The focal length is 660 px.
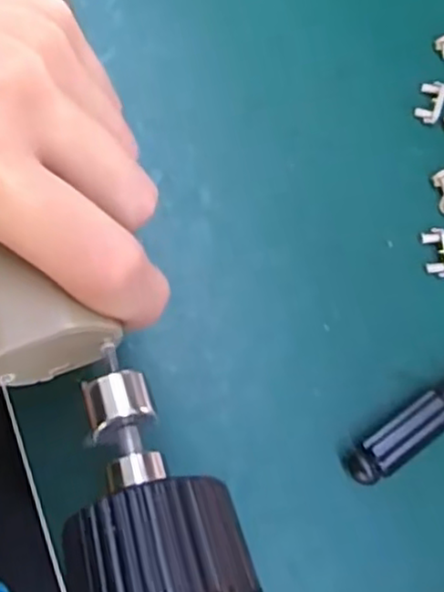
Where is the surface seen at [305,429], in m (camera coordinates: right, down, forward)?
(0.030, 0.048, 0.272)

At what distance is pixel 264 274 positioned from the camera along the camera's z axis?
0.276m

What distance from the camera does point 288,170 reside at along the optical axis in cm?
27.9

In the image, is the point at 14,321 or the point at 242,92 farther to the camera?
the point at 242,92

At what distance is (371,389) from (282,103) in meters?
0.121

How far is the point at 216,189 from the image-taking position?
275 millimetres

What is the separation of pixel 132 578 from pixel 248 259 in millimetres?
169

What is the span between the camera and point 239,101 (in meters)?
0.278

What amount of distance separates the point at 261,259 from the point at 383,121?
8.1 centimetres

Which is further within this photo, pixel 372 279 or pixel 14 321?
pixel 372 279

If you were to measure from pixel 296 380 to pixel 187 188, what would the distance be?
0.087m

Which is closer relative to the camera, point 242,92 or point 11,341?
point 11,341

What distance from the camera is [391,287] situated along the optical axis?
28.0cm

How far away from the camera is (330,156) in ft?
0.924

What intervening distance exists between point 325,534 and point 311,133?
0.155m

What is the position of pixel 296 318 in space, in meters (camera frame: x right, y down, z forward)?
(0.029, 0.007, 0.276)

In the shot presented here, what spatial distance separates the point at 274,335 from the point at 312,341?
1.5 cm

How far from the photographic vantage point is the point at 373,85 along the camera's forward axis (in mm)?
285

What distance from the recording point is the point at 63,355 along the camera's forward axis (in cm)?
15.9

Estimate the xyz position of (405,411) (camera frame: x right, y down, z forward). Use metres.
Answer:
(0.067, 0.040, 0.270)

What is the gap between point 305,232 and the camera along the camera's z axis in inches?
10.98
